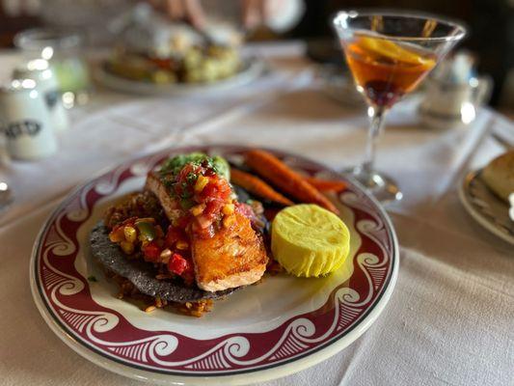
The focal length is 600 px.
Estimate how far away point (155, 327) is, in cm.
42.1
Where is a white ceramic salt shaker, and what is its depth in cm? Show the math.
Position in the image: (45, 89)
Edges: (29, 61), (67, 127)
Size in the image = √((67 − 29)² + (127 − 61)²) = 76 px
True size ≈ 8.4 cm
Distance from the camera = focal length × true size / size in the image = 600 × 8.4 / 76 = 66.3 cm
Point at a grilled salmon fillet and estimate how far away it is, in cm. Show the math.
Position in the image: (220, 249)
Edges: (146, 183), (257, 281)
Size in the image = √((257 − 146)² + (281 − 183)²) = 148 px
True size ≈ 11.0 cm
Distance from the camera = focal length × true size / size in the image = 600 × 11.0 / 148 = 44.6 cm
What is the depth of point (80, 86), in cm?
77.0
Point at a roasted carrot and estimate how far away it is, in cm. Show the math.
Position in the image: (286, 179)
Edges: (247, 152), (338, 212)
Size in the image = √((338 − 247)² + (212 − 152)²) = 109 px
True size ≈ 10.2 cm
Distance from the camera = focal length × true size / size in the image = 600 × 10.2 / 109 = 56.1 cm
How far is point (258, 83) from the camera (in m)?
0.853
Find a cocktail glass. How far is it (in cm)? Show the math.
Position in the image: (390, 70)
Edges: (368, 188), (401, 13)
Size in the image = √((401 − 368)² + (188 − 13)²) = 178 px
True size ≈ 16.6 cm
Distance from the camera = focal length × true size / size in the image = 600 × 16.6 / 178 = 56.0 cm
